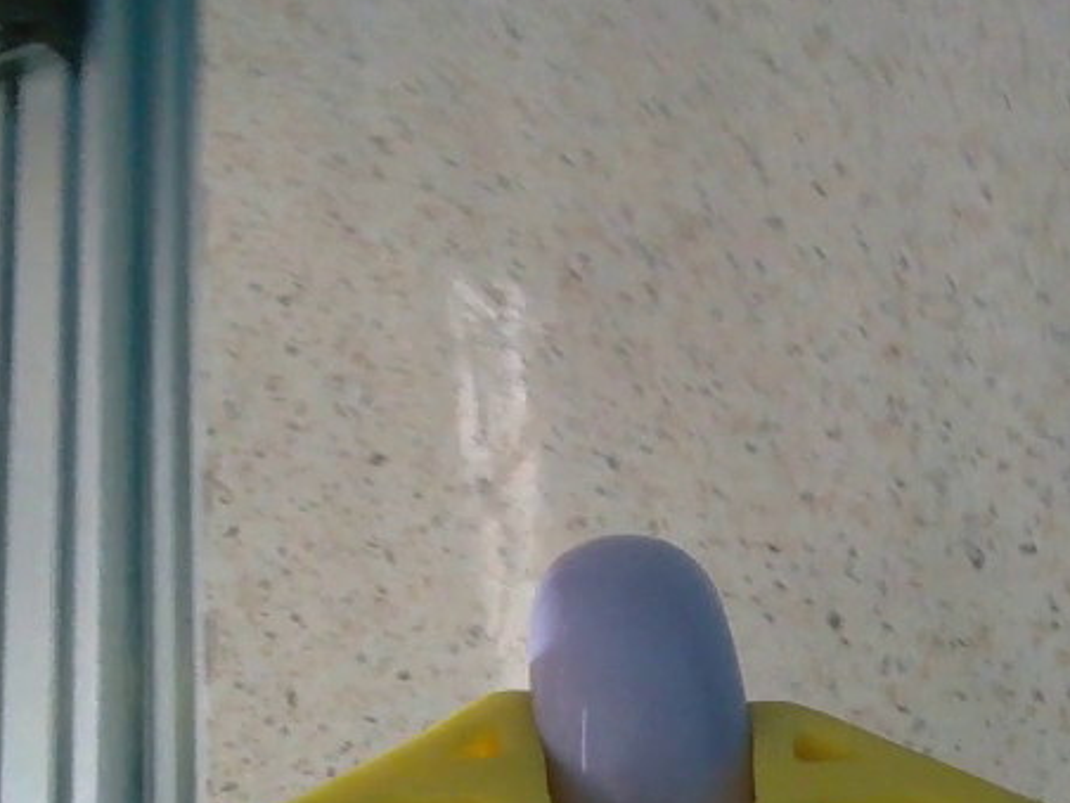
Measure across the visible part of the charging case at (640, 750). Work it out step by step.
Physical size ~ 1.7 cm
Edges: (548, 759), (748, 741)
Size in pixels = sqrt((748 - 548)**2 + (759 - 741)**2) = 201 px
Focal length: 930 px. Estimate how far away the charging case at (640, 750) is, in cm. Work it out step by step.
Distance from the camera = focal length * physical size / size in pixels = 930 * 1.7 / 201 = 7.9 cm
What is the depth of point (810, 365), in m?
0.238
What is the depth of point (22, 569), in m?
0.307
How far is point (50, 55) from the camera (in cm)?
33.6
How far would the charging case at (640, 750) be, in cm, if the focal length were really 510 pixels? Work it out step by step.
Distance from the camera = focal length * physical size / size in pixels = 510 * 1.7 / 201 = 4.3 cm
